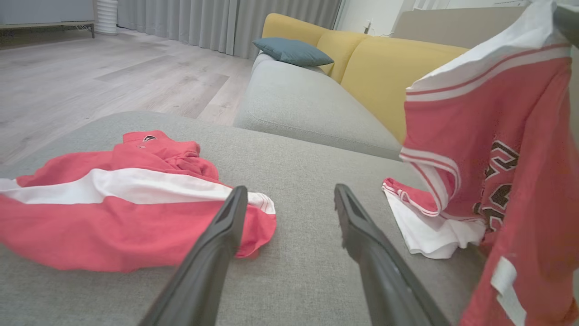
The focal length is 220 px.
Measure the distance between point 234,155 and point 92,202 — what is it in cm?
18.8

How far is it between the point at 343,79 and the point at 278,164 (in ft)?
4.722

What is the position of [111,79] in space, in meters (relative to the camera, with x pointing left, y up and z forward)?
(1.181, 0.621, 1.410)

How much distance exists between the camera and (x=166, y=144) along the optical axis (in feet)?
0.808

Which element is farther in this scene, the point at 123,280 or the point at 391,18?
the point at 391,18

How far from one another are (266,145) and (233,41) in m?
3.486

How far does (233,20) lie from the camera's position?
10.071ft

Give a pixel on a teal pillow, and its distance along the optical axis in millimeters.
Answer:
(292,51), 1550 millimeters

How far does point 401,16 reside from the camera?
1553 millimetres

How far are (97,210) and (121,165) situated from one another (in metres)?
0.045

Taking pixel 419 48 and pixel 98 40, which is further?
pixel 98 40

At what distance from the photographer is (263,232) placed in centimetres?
20.3

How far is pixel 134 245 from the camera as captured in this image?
153 millimetres

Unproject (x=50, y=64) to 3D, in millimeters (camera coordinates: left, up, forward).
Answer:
(1576, 713, 1354)

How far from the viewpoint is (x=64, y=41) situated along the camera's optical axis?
1830mm

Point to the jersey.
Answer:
(497, 149)

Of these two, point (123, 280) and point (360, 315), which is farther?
point (360, 315)

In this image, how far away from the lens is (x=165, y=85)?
61.18 inches

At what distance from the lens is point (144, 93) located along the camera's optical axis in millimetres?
1355
